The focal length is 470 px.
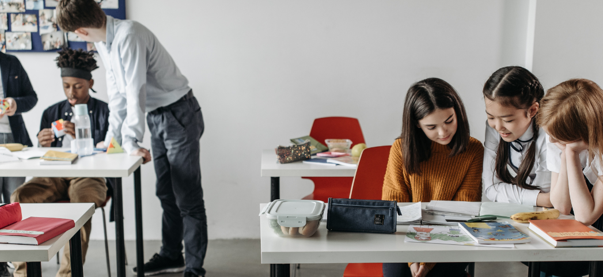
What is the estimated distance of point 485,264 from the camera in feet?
9.63

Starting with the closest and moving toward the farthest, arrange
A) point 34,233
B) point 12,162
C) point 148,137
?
point 34,233, point 12,162, point 148,137

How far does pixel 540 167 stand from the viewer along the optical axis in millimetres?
1774

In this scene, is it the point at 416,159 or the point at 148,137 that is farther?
the point at 148,137

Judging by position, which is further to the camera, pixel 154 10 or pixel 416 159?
pixel 154 10

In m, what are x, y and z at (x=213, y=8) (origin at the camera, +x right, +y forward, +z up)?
(-0.61, 3.26, 0.90)

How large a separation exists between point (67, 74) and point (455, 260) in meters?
2.57

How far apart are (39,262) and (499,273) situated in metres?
2.42

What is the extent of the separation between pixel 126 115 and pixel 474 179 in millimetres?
1750

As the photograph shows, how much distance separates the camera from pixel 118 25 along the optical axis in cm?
243

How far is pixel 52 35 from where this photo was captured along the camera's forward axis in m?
3.24

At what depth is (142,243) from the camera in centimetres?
263

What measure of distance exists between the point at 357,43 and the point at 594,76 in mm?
1600

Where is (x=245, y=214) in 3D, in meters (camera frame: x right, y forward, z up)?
(-0.42, 3.51, -0.56)

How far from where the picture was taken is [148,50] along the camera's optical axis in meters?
2.44

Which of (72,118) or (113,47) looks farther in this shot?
(72,118)

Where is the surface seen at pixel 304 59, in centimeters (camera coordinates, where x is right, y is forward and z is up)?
(3, 334, 56)

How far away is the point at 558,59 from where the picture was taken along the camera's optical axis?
3053 mm

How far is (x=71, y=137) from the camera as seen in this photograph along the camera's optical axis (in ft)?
9.24

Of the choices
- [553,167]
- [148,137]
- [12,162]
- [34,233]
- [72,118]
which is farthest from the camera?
[148,137]

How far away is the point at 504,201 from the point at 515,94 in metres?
0.41

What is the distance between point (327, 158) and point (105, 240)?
1.25m

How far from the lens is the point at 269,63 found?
3337mm
